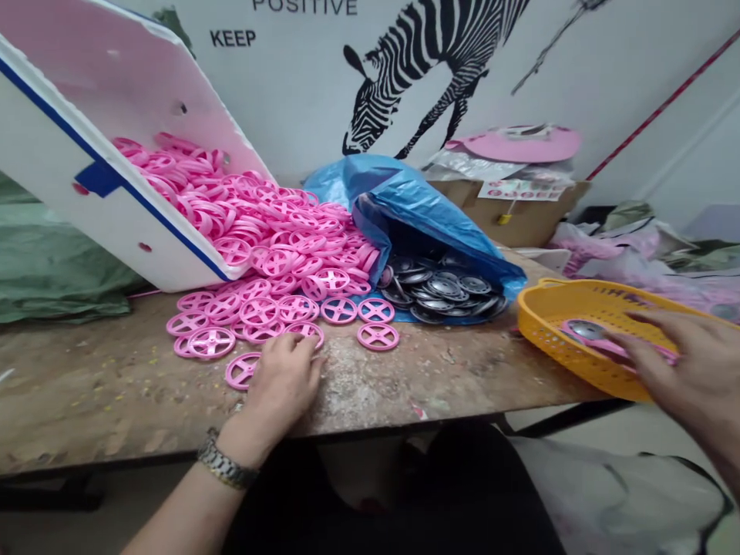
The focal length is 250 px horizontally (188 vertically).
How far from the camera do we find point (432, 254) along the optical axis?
2.154ft

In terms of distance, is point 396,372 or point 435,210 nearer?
point 396,372

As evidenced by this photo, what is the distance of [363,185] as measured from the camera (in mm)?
653

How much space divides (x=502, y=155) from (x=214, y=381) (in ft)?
4.053

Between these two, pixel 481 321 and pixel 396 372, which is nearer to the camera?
pixel 396 372

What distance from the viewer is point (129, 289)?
1.338 feet

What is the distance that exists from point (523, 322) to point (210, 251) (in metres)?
0.514

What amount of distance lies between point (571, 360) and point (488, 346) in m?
0.092

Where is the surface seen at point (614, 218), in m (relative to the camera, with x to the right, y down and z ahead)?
(1.285, -0.418, 1.583)

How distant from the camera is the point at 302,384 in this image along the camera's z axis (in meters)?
0.246

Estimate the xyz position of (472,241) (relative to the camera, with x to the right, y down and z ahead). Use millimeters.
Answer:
(190, -90, 513)

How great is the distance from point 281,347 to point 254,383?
2.19 inches

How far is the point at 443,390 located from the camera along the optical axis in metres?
0.337

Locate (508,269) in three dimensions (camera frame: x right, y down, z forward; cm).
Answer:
(23.7, -1.7, 48.3)

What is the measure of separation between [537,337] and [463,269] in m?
0.195

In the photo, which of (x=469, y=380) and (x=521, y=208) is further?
(x=521, y=208)

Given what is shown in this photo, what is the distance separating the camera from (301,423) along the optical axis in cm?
26.6

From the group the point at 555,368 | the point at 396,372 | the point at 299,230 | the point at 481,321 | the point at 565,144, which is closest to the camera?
the point at 396,372

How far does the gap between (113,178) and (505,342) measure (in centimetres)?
64.7

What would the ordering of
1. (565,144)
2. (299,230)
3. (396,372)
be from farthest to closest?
(565,144) → (299,230) → (396,372)

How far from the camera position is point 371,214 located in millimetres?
447

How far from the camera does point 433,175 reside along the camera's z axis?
1.190 metres

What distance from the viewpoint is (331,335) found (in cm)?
39.9
